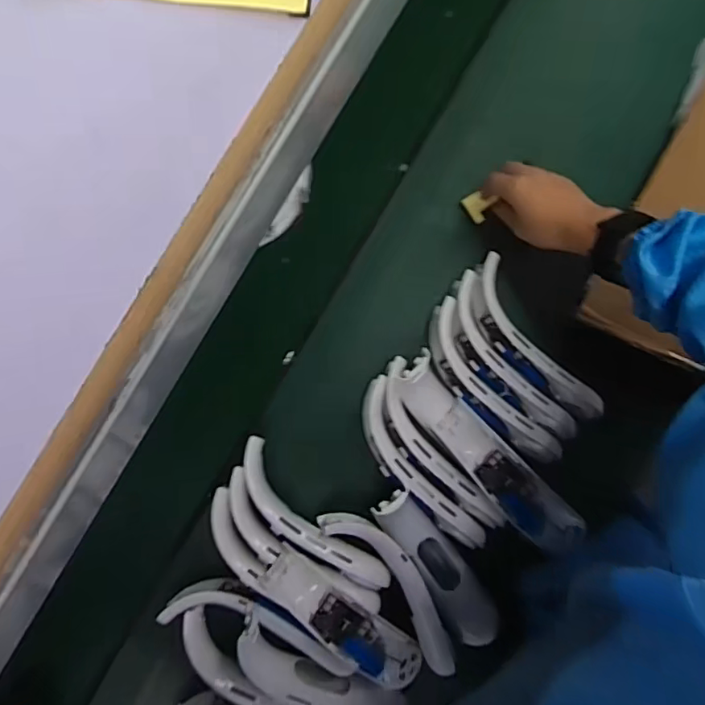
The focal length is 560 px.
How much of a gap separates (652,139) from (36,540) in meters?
0.705

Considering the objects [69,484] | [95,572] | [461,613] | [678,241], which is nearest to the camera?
[69,484]

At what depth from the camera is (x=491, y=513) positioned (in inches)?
21.90

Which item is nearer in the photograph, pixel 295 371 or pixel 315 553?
pixel 315 553

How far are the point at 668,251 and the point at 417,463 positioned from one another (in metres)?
0.291

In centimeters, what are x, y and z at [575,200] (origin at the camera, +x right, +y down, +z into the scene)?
(19.8, -13.5, 50.0)

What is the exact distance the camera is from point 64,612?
487 mm

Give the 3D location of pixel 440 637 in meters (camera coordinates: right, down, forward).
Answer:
(0.086, 0.279, 0.549)

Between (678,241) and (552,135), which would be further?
(552,135)

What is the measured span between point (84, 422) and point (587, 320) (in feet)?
1.806

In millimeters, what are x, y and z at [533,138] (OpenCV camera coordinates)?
(228, -271, 709)

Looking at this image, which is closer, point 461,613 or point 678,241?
point 678,241

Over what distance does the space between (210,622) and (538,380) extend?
0.413 m

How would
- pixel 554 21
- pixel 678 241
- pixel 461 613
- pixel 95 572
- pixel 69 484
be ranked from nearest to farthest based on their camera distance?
pixel 69 484, pixel 678 241, pixel 95 572, pixel 461 613, pixel 554 21

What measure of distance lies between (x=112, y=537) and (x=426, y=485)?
0.305m

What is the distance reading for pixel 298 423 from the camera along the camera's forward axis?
1.967ft

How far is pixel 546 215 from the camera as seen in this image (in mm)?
501

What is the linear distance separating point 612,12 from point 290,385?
0.570 meters

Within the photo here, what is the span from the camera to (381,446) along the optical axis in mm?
556

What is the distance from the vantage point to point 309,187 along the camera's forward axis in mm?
600

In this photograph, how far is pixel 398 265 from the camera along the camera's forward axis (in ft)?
2.054

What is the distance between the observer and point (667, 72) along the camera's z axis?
2.074 feet

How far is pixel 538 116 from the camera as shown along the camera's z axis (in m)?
0.704
